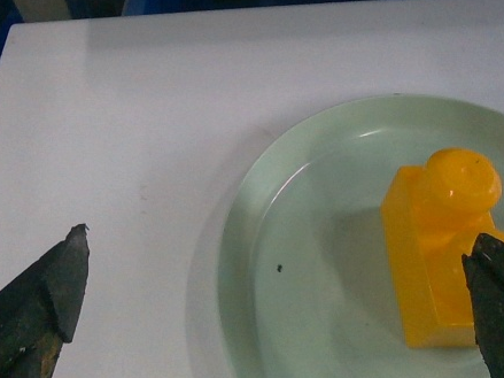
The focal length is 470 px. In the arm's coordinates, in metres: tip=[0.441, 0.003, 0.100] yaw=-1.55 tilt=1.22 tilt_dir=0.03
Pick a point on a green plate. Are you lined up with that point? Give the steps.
Green plate: at (250, 257)
Where the gripper would land if lowered vertically: (274, 374)
Gap right in the image ≈ -0.006 m
Gap up in the image ≈ 0.047 m
Image right, in the arm's axes = (cos(yaw), sin(yaw)) = (cos(-1.55), sin(-1.55)) = (0.021, -1.000)
Image up, in the arm's axes = (-sin(yaw), cos(yaw)) = (1.000, 0.021)
Move = gap right * image right + gap up * image up = -0.006 * (0.021, -1.000) + 0.047 * (1.000, 0.021) = (0.047, 0.007) m
Goal = tip + move = (0.441, 0.003) + (0.047, 0.007) = (0.488, 0.010) m
Distance to move = sqrt(0.047^2 + 0.007^2) = 0.048 m
Lined up (within 0.02 m)? 0.048 >= 0.02, so no
